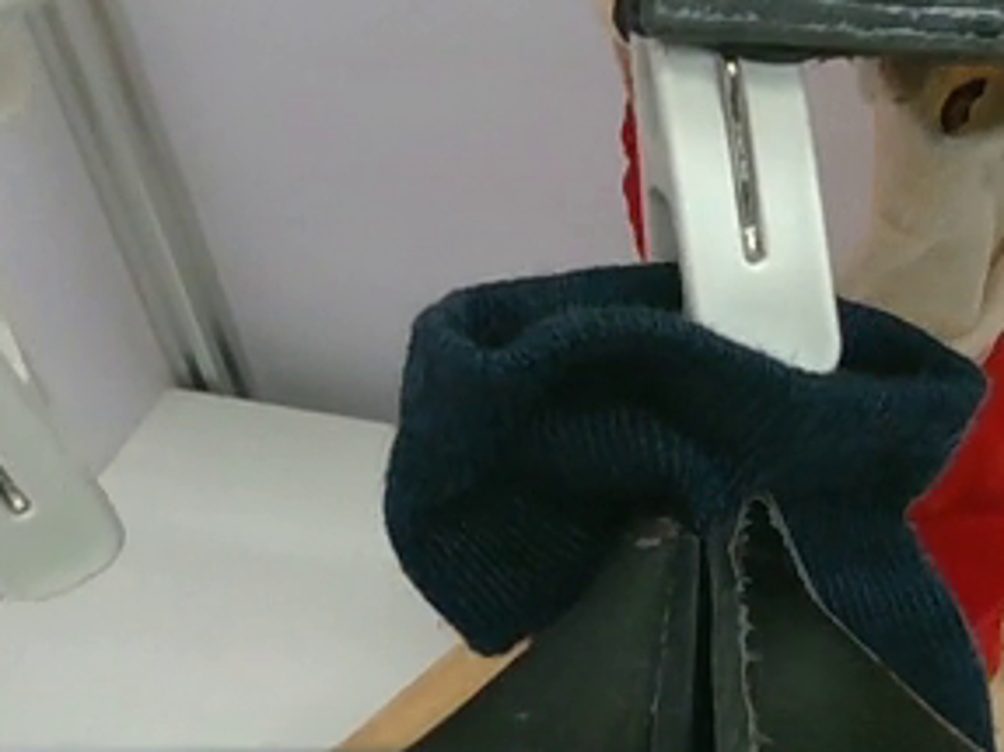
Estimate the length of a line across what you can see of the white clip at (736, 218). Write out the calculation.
Physical size ≈ 2.8 cm
Edges: (721, 56), (749, 345)
Apparent size = √((749 - 721)² + (345 - 56)²) = 290 px
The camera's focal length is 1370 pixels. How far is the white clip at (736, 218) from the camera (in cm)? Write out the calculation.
Distance = focal length × physical size / apparent size = 1370 × 2.8 / 290 = 13.2 cm
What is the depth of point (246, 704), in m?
0.617
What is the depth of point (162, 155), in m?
0.692
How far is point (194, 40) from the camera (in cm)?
64.2
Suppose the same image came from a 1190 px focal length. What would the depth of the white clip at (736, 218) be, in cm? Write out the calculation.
Distance = focal length × physical size / apparent size = 1190 × 2.8 / 290 = 11.5 cm
